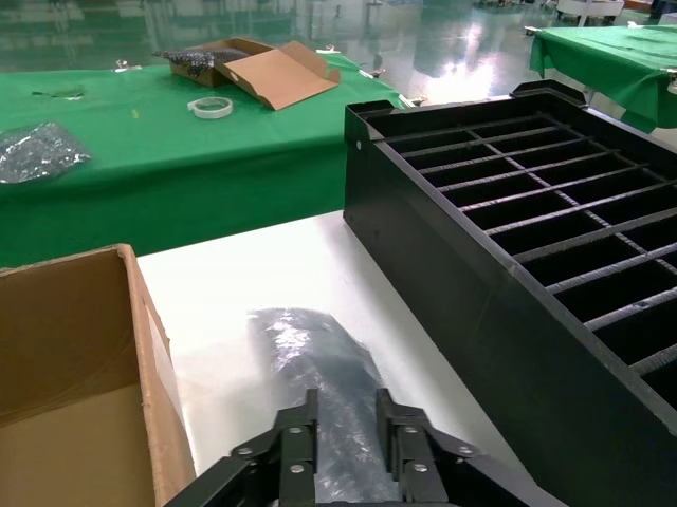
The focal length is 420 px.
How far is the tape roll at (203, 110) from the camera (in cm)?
89.7
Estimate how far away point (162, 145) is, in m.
0.778
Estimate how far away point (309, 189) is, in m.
0.889
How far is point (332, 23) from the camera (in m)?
4.597
